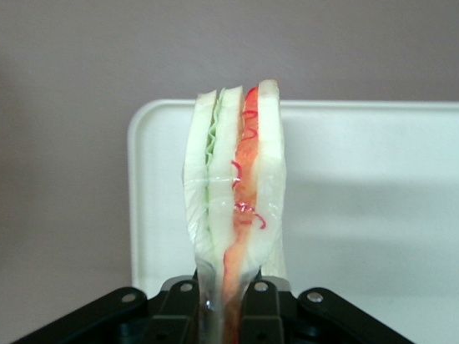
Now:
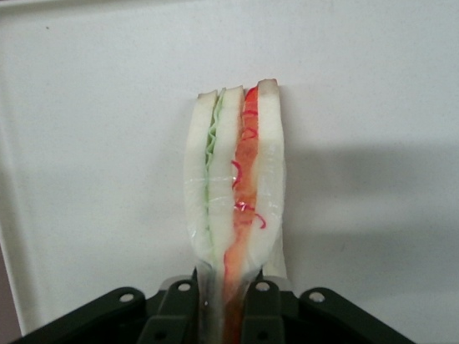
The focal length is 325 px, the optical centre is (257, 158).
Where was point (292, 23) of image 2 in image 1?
[374, 136]
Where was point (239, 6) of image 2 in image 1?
[337, 119]
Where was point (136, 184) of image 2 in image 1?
hidden
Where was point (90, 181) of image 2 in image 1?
hidden
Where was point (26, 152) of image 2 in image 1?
[160, 201]
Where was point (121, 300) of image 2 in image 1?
on the gripper
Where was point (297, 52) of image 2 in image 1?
[375, 156]
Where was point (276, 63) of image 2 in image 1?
[359, 162]
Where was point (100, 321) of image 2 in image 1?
on the gripper
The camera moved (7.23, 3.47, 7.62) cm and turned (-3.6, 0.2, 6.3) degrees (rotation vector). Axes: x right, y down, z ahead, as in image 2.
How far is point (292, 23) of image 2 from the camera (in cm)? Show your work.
In image 1: (374, 136)
Lens distortion: small
With the camera's turn undone = (374, 136) rotated by (3.6, -0.2, -6.3) degrees = (369, 103)
Parallax in y = 103 − 23 = 80 px
Pixels from centre = 103 − 158 = -55 px
Depth = (focal length × move down − pixels from centre × move ahead) ÷ parallax = (325 × 3.47 − (-55) × 7.62) ÷ 80 = (1127.75 − (-419.1)) ÷ 80 = 1546.85 ÷ 80 = 19.3 cm
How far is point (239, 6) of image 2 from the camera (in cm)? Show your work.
In image 1: (337, 119)
Lens distortion: small
With the camera's turn undone = (337, 119) rotated by (3.6, -0.2, -6.3) degrees = (331, 90)
Parallax in x = 331 − 239 = 92 px
Pixels from centre = 331 − 257 = 74 px
Depth = (focal length × move right − pixels from centre × move ahead) ÷ parallax = (325 × 7.23 − 74 × 7.62) ÷ 92 = (2349.75 − 563.88) ÷ 92 = 1785.87 ÷ 92 = 19.4 cm
